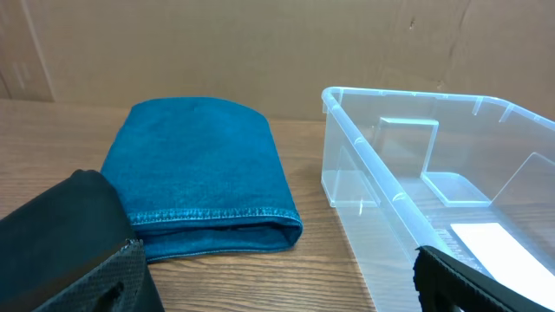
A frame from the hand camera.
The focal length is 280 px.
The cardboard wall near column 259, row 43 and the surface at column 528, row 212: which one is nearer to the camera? surface at column 528, row 212
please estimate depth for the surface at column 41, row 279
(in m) 0.192
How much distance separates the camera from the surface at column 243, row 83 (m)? 0.583
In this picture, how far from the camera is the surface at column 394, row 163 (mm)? 434
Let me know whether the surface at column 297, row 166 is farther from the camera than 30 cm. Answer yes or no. yes
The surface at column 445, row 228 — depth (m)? 0.353
